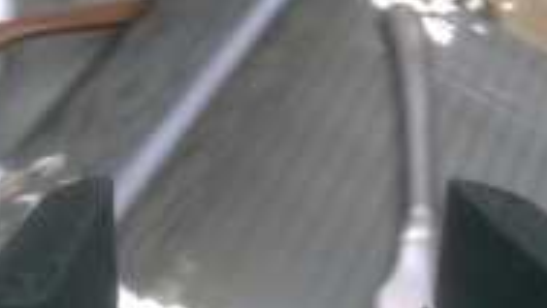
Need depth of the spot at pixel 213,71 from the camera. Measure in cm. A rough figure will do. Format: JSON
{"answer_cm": 27}

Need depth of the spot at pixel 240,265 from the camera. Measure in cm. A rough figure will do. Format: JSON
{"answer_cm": 23}

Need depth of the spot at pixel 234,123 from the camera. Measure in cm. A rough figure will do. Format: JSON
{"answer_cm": 26}

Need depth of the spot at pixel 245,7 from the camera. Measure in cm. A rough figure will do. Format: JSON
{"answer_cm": 28}

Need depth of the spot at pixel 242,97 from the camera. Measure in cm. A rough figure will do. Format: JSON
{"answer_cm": 27}

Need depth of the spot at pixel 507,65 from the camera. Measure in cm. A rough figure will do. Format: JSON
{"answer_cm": 30}

